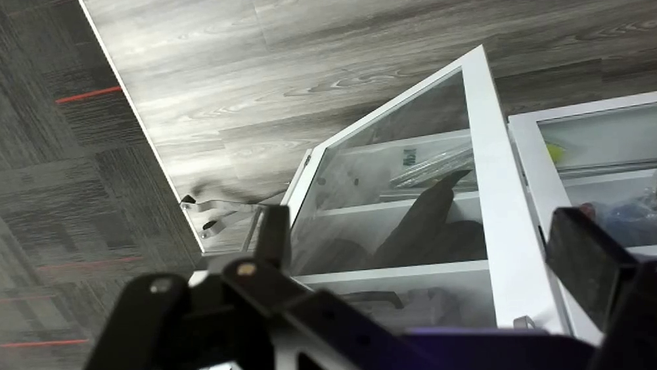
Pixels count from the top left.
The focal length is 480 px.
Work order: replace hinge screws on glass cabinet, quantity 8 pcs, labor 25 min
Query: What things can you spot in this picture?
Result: Glass-fronted white cabinet, wood-look floor, dark carpet, dark gripper parts
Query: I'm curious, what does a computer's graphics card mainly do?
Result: It renders images for the display.
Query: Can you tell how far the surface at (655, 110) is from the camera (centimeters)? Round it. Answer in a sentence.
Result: The depth is 122 centimetres.
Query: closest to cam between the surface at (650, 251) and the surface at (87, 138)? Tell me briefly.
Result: Closer: the surface at (650, 251)
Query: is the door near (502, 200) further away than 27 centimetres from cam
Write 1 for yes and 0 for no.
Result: 1
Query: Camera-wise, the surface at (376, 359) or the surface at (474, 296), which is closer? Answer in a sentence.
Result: It looks like the surface at (376, 359) is nearer.
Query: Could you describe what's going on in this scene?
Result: A white cabinet with glass panels stands on a grey wood-look floor, seen at a tilted angle, and some items are visible behind the glass. Dark carpet with a few red streaks covers the left side. Dark mechanical parts, likely the gripper's, fill the bottom edge.
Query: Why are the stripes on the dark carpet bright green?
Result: They aren't green; they're red.
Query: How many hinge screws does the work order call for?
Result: 8 pcs
